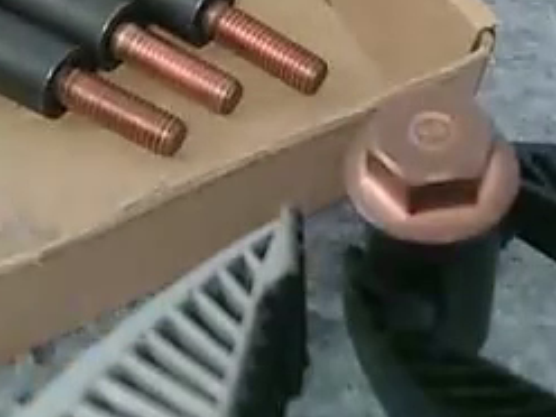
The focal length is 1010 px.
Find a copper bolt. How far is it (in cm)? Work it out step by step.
Position in the image: (232, 25)
Edges: (207, 11), (322, 81)
Span in pixels = √((322 − 207)² + (81 − 11)²) = 135 px
Physical span ≈ 3.3 cm
Depth = focal length × physical span / span in pixels = 1010 × 3.3 / 135 = 24.7 cm
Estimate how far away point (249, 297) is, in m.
0.110
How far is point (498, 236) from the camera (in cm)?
12.4
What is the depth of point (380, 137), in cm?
11.9
